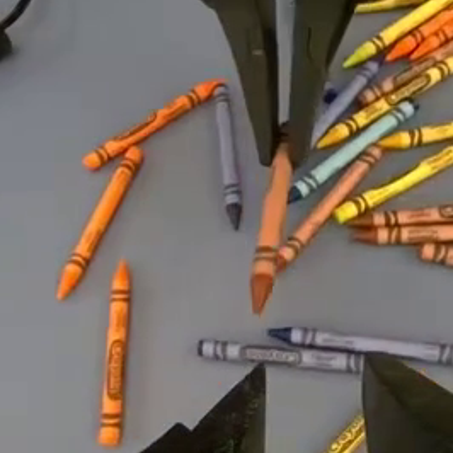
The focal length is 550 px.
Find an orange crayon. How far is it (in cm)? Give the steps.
Pixel: (183, 103)
Endpoints: (85, 165), (220, 80)
Size in pixels = sqrt((220 - 85)**2 + (165 - 80)**2) = 160 px
Actual size ~ 9.0 cm
Distance = focal length * actual size / size in pixels = 550 * 9.0 / 160 = 30.9 cm
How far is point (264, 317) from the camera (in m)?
0.26
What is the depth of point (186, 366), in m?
0.26
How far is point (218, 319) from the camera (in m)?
0.27
